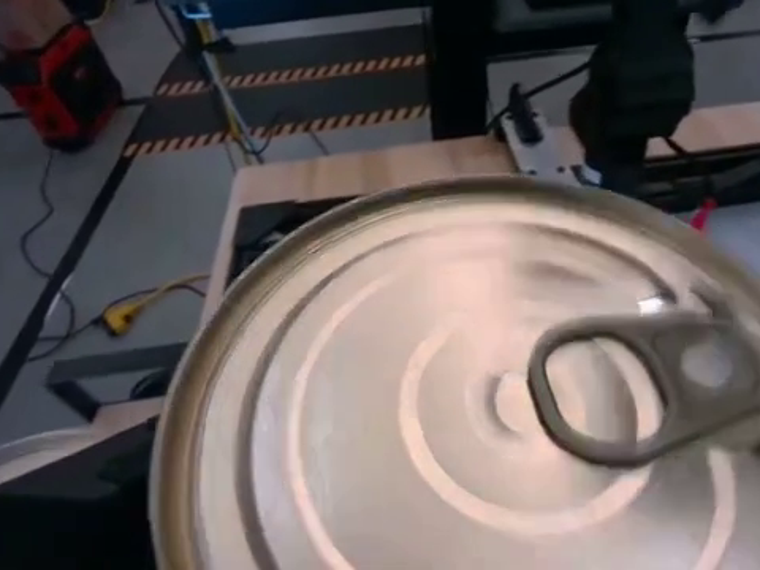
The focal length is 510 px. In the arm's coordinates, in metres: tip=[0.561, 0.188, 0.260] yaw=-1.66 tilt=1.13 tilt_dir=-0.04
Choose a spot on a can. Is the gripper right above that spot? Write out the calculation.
Can: pixel (499, 385)
Where the gripper would land: (486, 379)
Gap right in the picture ≈ 0.002 m
Gap up in the picture ≈ -0.021 m
Picture right, in the arm's axes = (cos(yaw), sin(yaw)) = (cos(-1.66), sin(-1.66)) = (-0.089, -0.996)
Picture up, in the arm's axes = (-sin(yaw), cos(yaw)) = (0.996, -0.089)
Move = gap right × picture right + gap up × picture up = 0.002 × (-0.089, -0.996) + (-0.021) × (0.996, -0.089) = (-0.021, 0.000) m
Target = tip + move = (0.561, 0.188) + (-0.021, 0.000) = (0.540, 0.188) m
Length of the move = √((-0.021)² + 0.000²) = 0.021 m
Lined up (within 0.02 m)? 0.021 ≥ 0.02, so no
